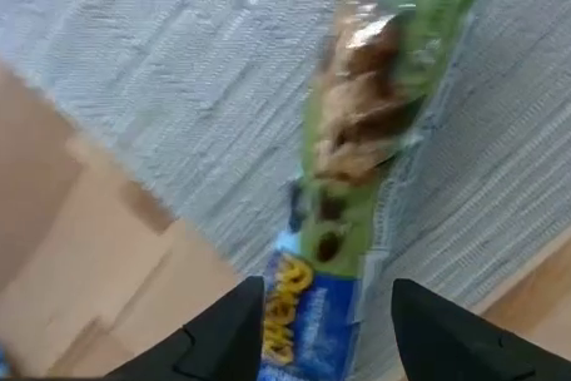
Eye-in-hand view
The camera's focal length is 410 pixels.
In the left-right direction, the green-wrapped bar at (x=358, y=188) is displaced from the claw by 0.5 centimeters right.
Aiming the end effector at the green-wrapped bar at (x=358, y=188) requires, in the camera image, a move up.
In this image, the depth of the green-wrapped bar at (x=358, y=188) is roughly 10.2 centimeters.
